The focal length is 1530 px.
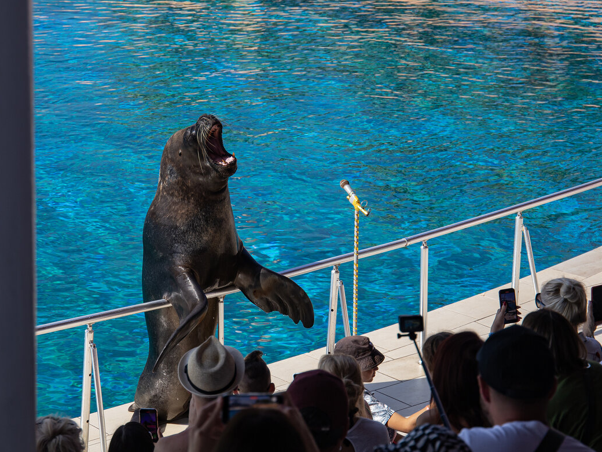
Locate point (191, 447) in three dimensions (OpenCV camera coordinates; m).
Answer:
(-0.25, 0.50, 3.44)

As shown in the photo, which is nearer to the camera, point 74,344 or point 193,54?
point 74,344

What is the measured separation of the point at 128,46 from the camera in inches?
1747

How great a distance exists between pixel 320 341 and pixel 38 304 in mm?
4476

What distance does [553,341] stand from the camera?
5199 mm

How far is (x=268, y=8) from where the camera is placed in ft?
180

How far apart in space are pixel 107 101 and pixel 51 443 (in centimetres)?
3137

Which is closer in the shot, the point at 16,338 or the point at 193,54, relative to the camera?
the point at 16,338

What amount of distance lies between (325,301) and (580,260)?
498 cm

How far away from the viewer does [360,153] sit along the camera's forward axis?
1151 inches

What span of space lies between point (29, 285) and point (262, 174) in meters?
25.1

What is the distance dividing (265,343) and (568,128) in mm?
16251

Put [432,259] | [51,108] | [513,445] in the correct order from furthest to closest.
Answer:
[51,108], [432,259], [513,445]

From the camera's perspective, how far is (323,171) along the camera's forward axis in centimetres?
2811

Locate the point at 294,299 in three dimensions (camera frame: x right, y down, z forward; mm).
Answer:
(-39, 468, 9689)

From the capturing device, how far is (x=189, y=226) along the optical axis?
31.4ft

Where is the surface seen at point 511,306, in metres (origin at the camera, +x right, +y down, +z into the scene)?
(1.13, 0.43, 8.18)

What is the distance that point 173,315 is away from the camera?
9.60m

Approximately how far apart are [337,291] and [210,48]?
116 feet

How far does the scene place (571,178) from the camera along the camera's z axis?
2692 centimetres

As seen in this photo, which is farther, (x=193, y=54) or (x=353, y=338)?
(x=193, y=54)

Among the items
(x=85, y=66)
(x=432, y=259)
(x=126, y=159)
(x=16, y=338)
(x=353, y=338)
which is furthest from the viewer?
(x=85, y=66)

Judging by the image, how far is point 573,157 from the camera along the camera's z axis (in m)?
29.1
